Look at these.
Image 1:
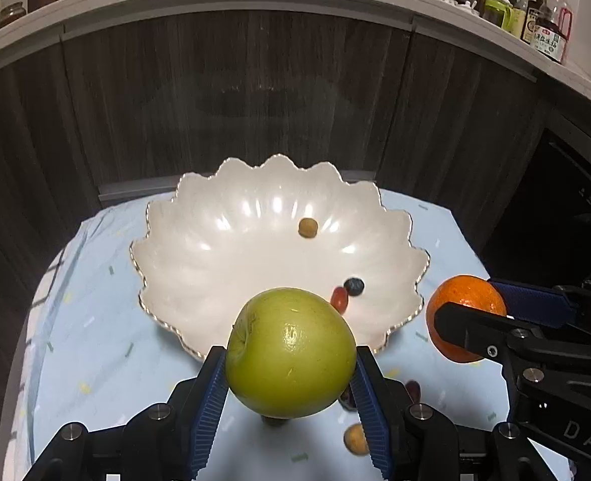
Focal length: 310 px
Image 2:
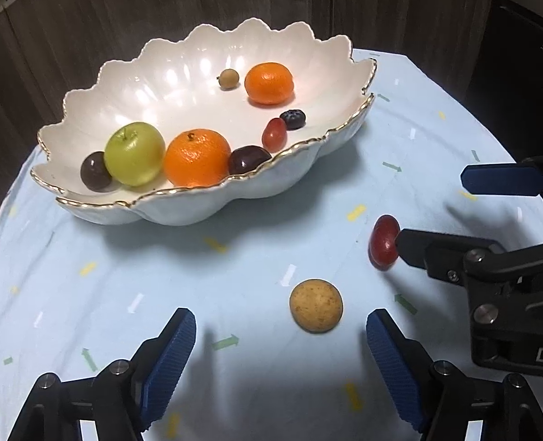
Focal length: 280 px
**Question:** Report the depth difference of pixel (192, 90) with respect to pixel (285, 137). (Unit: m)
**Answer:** 0.071 metres

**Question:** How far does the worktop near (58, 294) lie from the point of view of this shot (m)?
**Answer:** 0.156 metres

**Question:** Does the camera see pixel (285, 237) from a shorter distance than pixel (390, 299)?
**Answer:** No

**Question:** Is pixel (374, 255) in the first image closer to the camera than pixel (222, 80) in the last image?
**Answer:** No

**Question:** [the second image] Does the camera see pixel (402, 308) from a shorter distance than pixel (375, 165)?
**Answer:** Yes

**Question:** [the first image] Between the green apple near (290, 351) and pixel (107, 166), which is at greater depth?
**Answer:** Pixel (107, 166)

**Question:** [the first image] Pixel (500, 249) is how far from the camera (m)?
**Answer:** 0.736 metres

